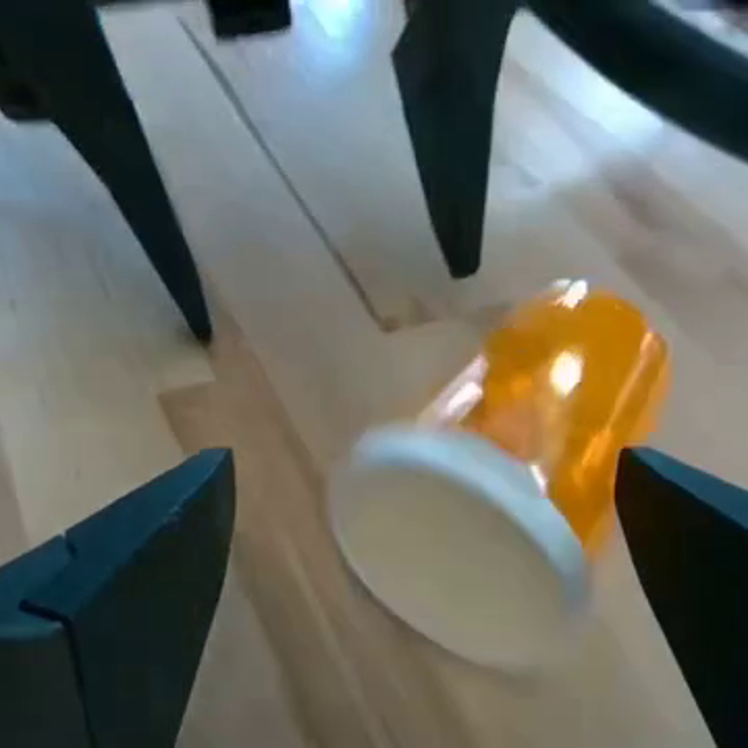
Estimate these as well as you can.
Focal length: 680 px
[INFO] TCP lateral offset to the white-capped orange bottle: 0.1 in to the right
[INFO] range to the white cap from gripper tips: 0.3 in
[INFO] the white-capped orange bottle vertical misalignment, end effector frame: 0.3 in up
